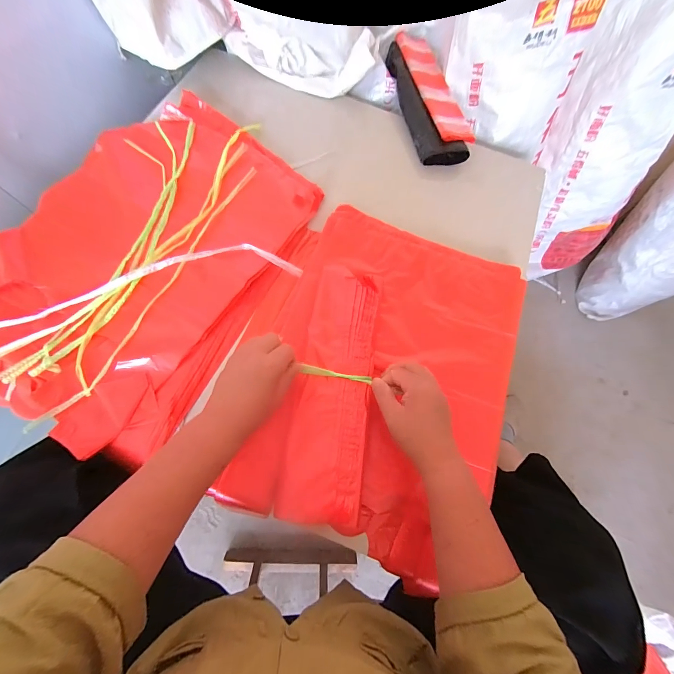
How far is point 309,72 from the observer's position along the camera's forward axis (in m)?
0.624

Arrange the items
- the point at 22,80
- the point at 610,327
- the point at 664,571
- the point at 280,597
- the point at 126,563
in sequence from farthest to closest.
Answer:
the point at 610,327, the point at 664,571, the point at 280,597, the point at 22,80, the point at 126,563

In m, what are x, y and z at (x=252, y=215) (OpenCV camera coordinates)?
(-0.144, -0.208, 0.502)

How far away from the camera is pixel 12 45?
1.451ft

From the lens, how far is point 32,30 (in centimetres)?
45.5

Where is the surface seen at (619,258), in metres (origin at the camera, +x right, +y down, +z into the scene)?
(0.822, -0.230, 0.863)

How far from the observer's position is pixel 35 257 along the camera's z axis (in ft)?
1.433

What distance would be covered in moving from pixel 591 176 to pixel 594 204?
77 mm

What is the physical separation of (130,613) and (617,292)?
1.282m

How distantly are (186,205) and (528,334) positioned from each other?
40.92 inches

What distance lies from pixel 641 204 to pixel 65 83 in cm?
136.1

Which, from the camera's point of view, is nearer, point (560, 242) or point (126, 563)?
point (126, 563)

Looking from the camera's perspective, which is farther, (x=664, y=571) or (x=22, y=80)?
(x=664, y=571)

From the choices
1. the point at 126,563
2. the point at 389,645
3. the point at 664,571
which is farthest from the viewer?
the point at 664,571

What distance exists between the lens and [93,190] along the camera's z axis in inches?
18.64

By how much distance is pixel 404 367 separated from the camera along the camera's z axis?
391 millimetres

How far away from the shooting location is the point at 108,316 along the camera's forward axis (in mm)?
428

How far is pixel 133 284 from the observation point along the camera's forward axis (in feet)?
1.441

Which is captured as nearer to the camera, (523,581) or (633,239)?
(523,581)

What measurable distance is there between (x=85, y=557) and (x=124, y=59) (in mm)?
816

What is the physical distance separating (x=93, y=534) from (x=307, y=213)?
1.617ft

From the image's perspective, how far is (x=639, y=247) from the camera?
807mm

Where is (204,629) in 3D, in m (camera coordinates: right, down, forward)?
(-0.146, 0.323, 0.324)
